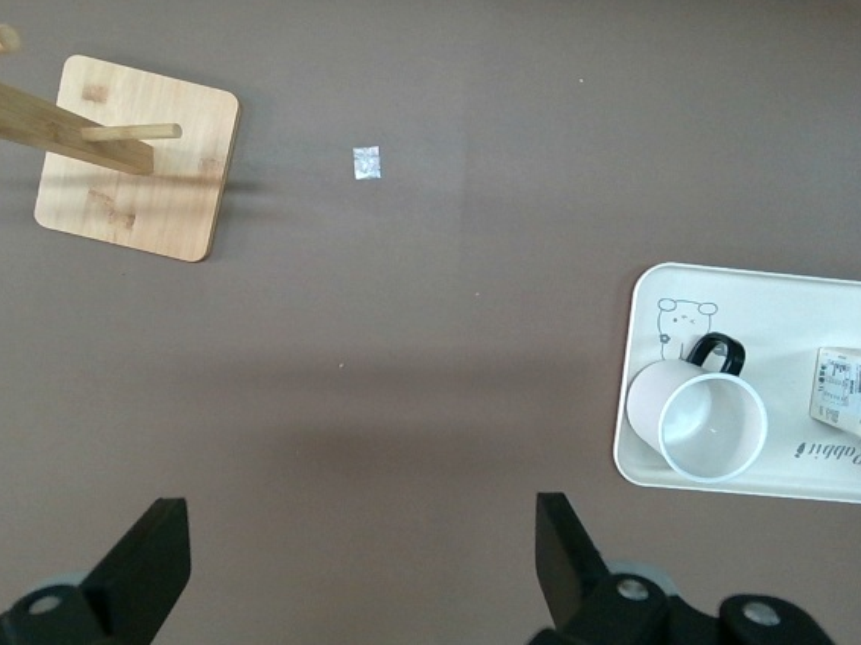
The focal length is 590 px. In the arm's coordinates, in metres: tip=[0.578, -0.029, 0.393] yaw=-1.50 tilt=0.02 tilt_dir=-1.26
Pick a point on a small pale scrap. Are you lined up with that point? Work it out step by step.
Small pale scrap: pixel (365, 157)
Spot straight below the gripper: (385, 317)
Error right in the picture ≈ -0.014 m
Error up in the picture ≈ 0.151 m
Picture right, in the arm's axes = (cos(yaw), sin(yaw)) = (cos(-1.50), sin(-1.50)) = (0.071, -0.997)
Picture up, in the arm's axes = (-sin(yaw), cos(yaw)) = (0.997, 0.071)
Move = error right × picture right + error up × picture up = -0.014 × (0.071, -0.997) + 0.151 × (0.997, 0.071) = (0.150, 0.025) m
Goal = tip + move = (0.578, -0.029) + (0.150, 0.025) = (0.728, -0.004) m
Distance to move = √(0.150² + 0.025²) = 0.152 m
Lined up (within 0.02 m)? 0.152 ≥ 0.02, so no
